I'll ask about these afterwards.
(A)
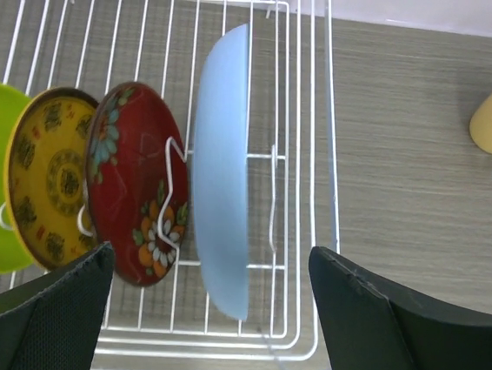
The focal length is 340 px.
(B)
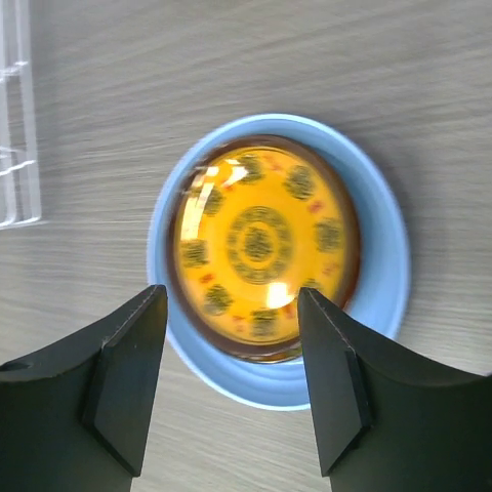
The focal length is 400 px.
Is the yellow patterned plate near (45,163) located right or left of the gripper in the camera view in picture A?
left
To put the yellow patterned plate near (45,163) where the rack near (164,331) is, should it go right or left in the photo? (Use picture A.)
right
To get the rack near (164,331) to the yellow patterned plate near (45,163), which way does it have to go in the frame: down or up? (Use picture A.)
up
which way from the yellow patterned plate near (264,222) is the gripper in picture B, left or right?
left
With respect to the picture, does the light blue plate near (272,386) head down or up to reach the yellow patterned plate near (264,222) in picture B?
up
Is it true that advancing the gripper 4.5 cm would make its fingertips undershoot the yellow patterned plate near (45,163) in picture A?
yep
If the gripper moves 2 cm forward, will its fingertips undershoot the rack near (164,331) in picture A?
yep
